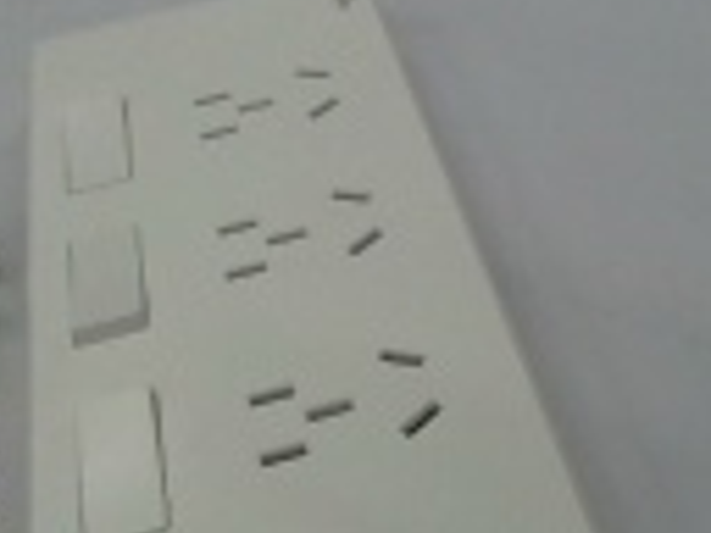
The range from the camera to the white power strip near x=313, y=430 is 203 millimetres.
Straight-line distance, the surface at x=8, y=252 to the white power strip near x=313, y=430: 112 millimetres.
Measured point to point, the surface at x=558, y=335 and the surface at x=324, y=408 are 58 millimetres apart.
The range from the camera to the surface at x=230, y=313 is 224 millimetres.
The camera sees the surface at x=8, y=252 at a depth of 283 millimetres.
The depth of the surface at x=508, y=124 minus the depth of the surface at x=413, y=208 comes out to 52 millimetres.
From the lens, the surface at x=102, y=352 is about 223 millimetres away.
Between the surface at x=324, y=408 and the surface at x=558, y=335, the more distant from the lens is the surface at x=558, y=335.
